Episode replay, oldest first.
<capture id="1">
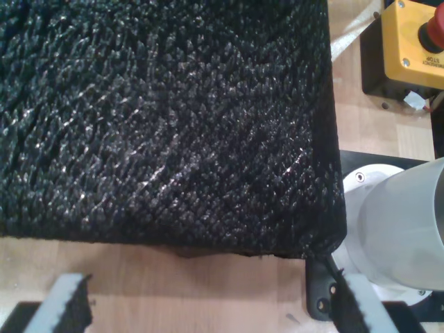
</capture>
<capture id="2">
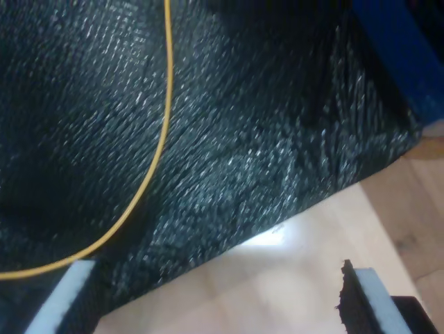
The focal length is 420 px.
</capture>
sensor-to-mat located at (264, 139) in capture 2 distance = 476 millimetres
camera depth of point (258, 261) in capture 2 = 458 millimetres
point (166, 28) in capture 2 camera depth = 498 millimetres
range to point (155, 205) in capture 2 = 461 millimetres
